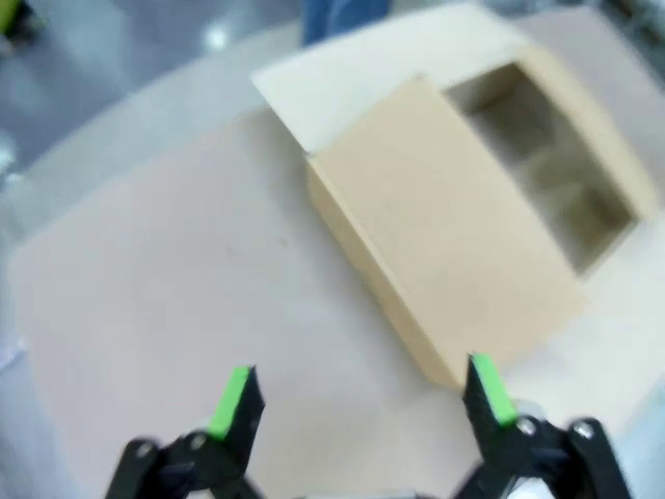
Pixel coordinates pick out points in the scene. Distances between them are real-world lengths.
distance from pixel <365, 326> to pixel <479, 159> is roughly 207 mm
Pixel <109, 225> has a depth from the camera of 404 mm.
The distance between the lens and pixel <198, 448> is 91 mm.
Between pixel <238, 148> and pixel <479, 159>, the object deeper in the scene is pixel <238, 148>.
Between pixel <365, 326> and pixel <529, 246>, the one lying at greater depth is pixel <365, 326>.
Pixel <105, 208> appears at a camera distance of 410 mm.
